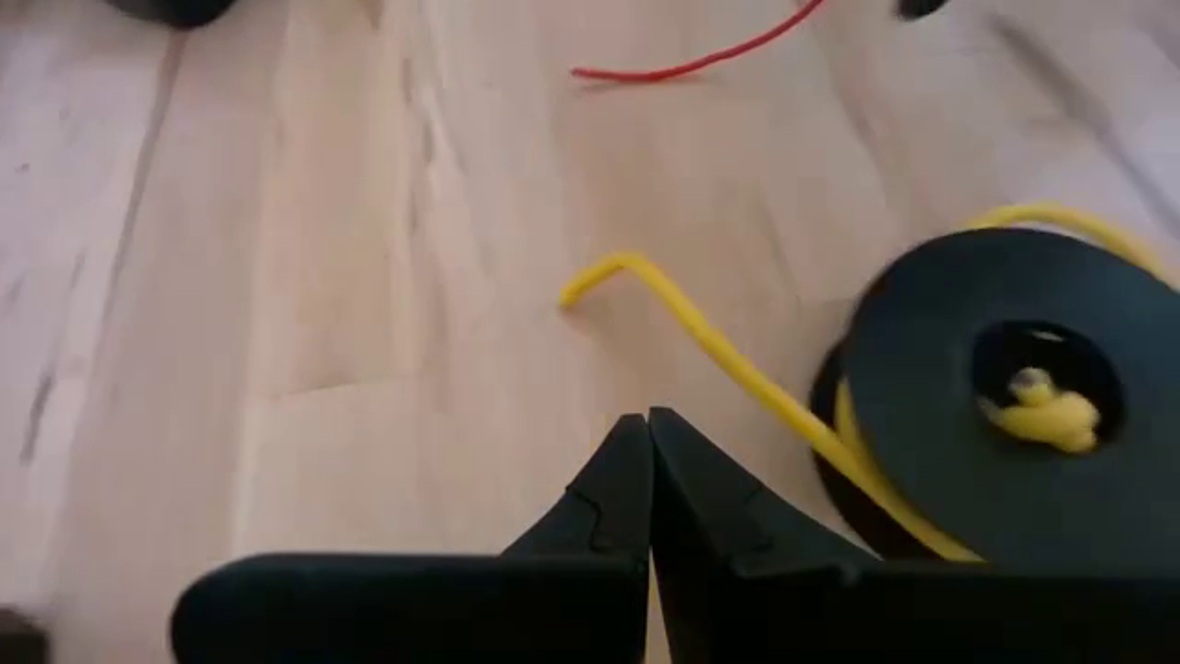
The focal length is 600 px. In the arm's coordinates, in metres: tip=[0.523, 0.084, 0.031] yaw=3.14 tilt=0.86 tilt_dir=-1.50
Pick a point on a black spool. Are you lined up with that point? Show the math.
Black spool: pixel (1005, 301)
Spot straight below the gripper: (650, 484)
Gap right in the picture ≈ 0.069 m
Gap up in the picture ≈ 0.025 m
Picture right, in the arm's axes = (cos(yaw), sin(yaw)) = (cos(3.14), sin(3.14)) = (-1.000, 0.002)
Picture up, in the arm's axes = (-sin(yaw), cos(yaw)) = (-0.002, -1.000)
Move = gap right · picture right + gap up · picture up = 0.069 · (-1.000, 0.002) + 0.025 · (-0.002, -1.000) = (-0.069, -0.025) m
Target = tip + move = (0.523, 0.084) + (-0.069, -0.025) = (0.454, 0.059) m
Distance to move = √((-0.069)² + (-0.025)²) = 0.073 m
Lined up (within 0.02 m)? 0.073 ≥ 0.02, so no
